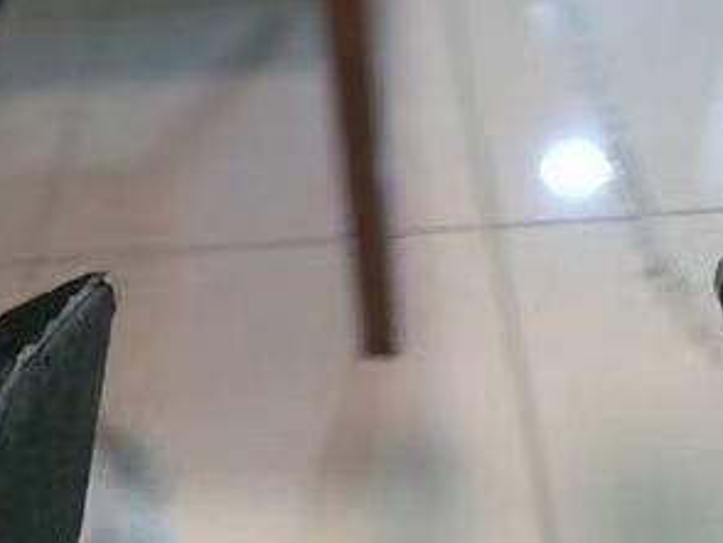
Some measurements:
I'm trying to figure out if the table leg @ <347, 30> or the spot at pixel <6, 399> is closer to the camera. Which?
spot at pixel <6, 399>
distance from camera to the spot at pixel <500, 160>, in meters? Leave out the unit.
1.218
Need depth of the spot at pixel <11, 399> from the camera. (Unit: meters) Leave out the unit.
0.086
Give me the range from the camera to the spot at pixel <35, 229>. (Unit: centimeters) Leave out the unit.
118.5
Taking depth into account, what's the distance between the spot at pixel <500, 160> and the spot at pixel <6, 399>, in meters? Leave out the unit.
1.158
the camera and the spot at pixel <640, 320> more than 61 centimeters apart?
yep
